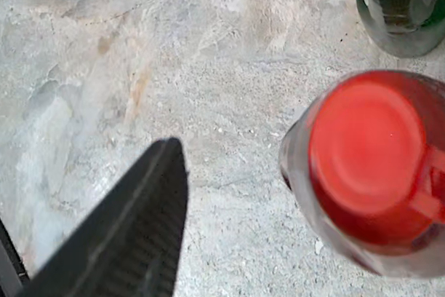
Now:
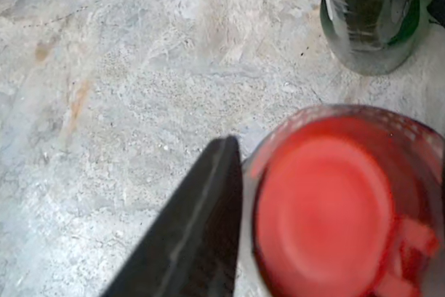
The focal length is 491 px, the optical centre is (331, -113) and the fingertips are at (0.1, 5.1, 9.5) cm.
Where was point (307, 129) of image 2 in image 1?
[348, 81]
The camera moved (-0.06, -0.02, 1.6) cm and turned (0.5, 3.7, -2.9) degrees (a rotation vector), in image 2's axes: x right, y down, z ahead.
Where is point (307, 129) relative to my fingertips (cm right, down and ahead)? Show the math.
Same point in image 1: (348, 81)
Lens distortion: small
With the camera's turn undone = (348, 81) rotated by (-0.5, -3.7, 2.9) degrees = (306, 86)
Shift in y = 86 - 129 = -43 px
Pixels from centre = 86 - (-113) = 199 px
Depth = (focal length * move down - pixels from centre * move ahead) / shift = (491 * (-0.02) - 199 * 1.6) / (-43) = (-9.82 - 318.4) / (-43) = -328.22 / (-43) = 7.6 cm
Right of the camera: about -0.4 cm
Down from the camera: about 3.5 cm
Offset = (right, down, depth) - fingertips = (-0.4, 3.5, 7.6) - (0.1, 5.1, 9.5) = (-0.5, -1.6, -1.9) cm
Would the fingertips close on that exact spot? no
